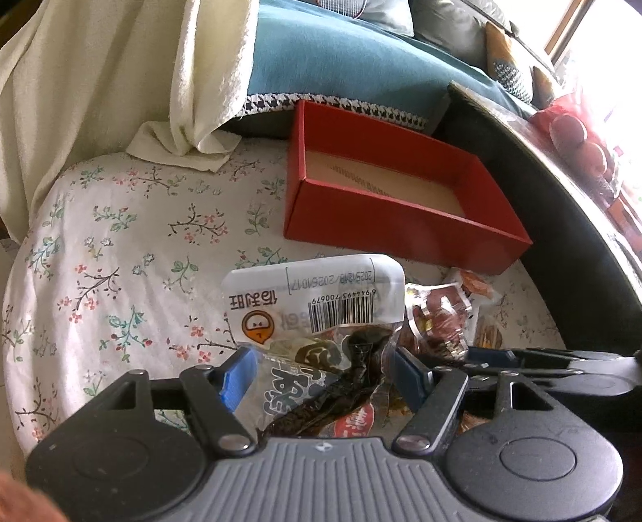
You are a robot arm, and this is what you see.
the red box at <403, 230> depth (from camera): 0.28 metres.
more distant: the point at <549, 161> or the point at <324, 321>: The point at <549, 161>.
Euclidean distance the white-topped snack packet at <317, 308> to the red box at <403, 230>: 0.18 metres.
distance camera to the white-topped snack packet at <317, 308>: 0.13 metres.
the point at <341, 17> camera depth: 0.60 metres.
the point at <441, 325> depth estimate: 0.19 metres.
